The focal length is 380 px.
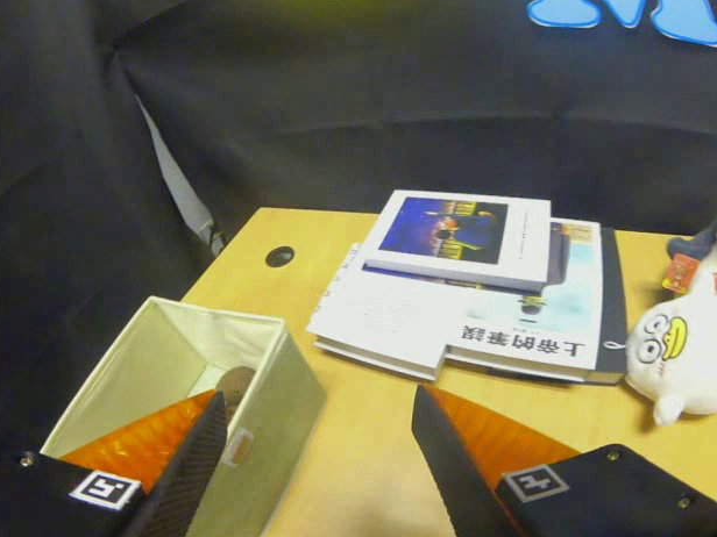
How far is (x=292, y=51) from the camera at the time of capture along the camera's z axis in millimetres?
596

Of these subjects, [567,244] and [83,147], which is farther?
[83,147]

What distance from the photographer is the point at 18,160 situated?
0.577 metres

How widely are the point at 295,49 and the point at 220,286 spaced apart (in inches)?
21.03

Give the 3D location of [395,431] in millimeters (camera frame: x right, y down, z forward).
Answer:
(46, 214, 399)

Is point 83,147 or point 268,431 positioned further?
point 83,147

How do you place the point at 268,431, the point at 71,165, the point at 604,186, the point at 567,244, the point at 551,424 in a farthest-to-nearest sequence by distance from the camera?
1. the point at 71,165
2. the point at 604,186
3. the point at 567,244
4. the point at 551,424
5. the point at 268,431

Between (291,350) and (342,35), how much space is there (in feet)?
1.918

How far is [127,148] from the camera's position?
83.2cm

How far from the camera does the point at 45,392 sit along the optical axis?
2.279 ft

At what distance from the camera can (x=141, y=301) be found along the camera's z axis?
97.1 cm

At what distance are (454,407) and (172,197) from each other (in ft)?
3.580

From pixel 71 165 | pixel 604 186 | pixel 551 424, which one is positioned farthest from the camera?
pixel 71 165

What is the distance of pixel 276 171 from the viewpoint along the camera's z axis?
0.827m

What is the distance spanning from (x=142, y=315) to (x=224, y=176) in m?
0.616

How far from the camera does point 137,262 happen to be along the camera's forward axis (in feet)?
3.089

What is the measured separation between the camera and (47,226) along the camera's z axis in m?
0.684

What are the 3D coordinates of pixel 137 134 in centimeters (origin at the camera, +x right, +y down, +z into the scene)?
(-59.0, -41.3, 84.8)

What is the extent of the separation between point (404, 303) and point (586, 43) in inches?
20.67

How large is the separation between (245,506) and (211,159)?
86.8cm

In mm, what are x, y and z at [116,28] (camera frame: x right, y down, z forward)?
(-601, -702, 637)

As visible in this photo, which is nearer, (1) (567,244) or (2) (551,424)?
(2) (551,424)

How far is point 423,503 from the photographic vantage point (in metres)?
0.325
